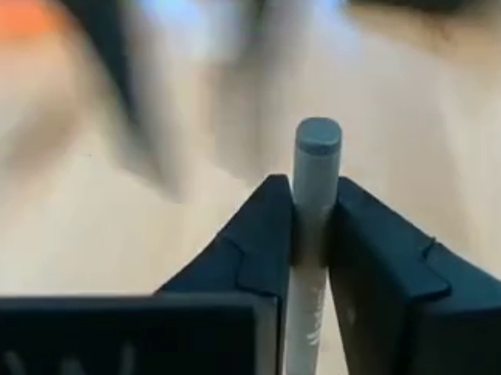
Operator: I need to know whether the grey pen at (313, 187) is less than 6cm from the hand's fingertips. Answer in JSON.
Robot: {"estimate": true}
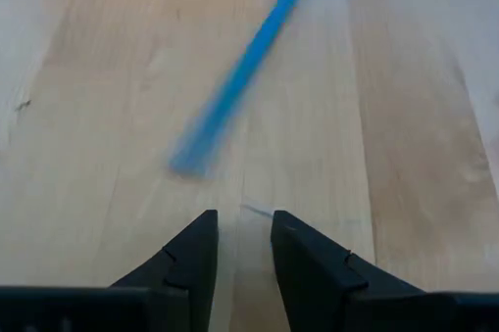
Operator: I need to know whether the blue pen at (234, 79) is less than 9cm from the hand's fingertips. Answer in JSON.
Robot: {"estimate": true}
